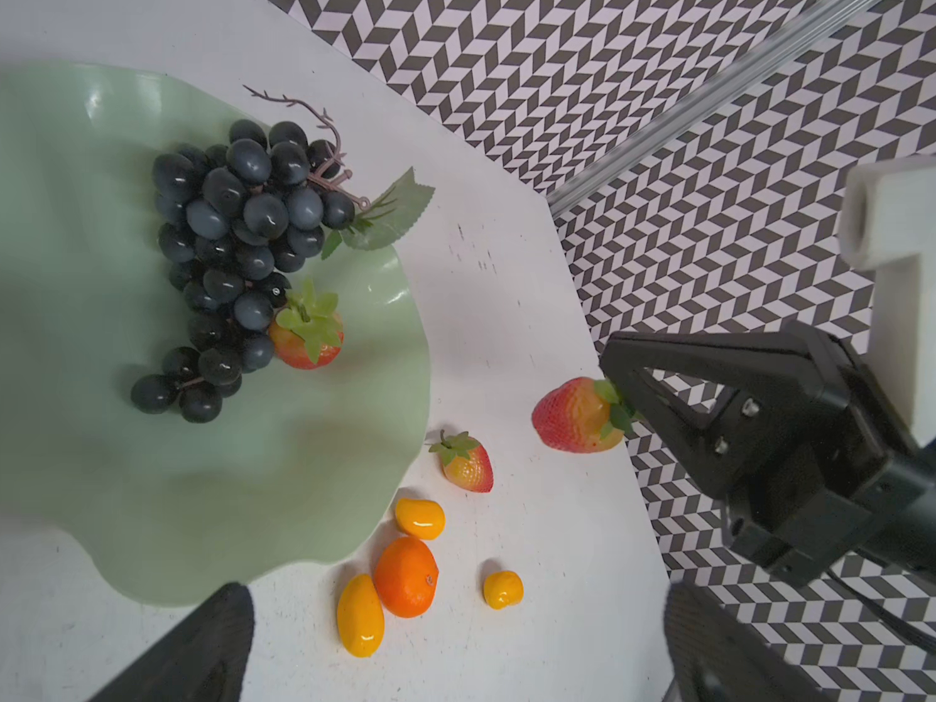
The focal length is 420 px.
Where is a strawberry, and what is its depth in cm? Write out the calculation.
Location: (463, 455)
Opposite edges: (450, 437), (483, 492)
Size in pixels = √((483 − 450)² + (492 − 437)²) = 64 px
True size ≈ 4.9 cm
Depth = focal length × true size / size in pixels = 420 × 4.9 / 64 = 32.2 cm
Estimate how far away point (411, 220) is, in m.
0.223
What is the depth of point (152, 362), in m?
0.203
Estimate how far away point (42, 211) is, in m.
0.169
